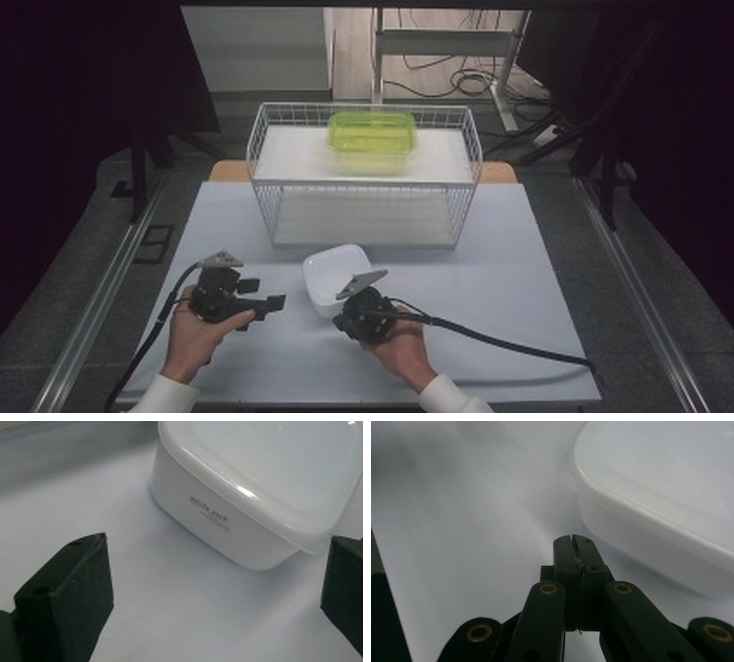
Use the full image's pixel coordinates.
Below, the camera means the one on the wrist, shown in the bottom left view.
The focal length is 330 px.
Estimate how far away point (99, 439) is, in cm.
22.7
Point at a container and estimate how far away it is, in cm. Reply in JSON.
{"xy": [264, 467], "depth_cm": 16.8}
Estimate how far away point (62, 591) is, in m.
0.075
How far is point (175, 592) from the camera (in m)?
0.196
